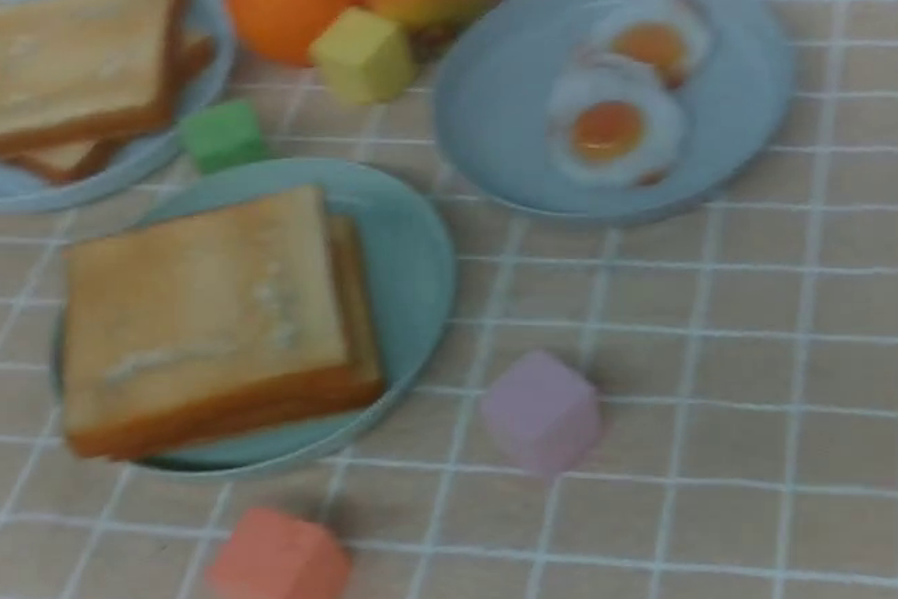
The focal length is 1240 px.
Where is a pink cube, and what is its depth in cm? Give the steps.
Position in the image: (542, 402)
Edges: (503, 374), (583, 454)
Size in the image = √((583 − 503)² + (454 − 374)²) = 113 px
Physical size ≈ 4.8 cm
Distance = focal length × physical size ÷ size in the image = 1240 × 4.8 ÷ 113 = 52.7 cm
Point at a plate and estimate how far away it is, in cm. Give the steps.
Position in the image: (506, 59)
Edges: (435, 95), (791, 95)
Size in the image = 791 − 435 = 356 px
Physical size ≈ 18.4 cm
Distance = focal length × physical size ÷ size in the image = 1240 × 18.4 ÷ 356 = 64.1 cm
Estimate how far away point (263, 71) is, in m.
0.70
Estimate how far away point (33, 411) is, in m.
0.58
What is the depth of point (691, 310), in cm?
56.5
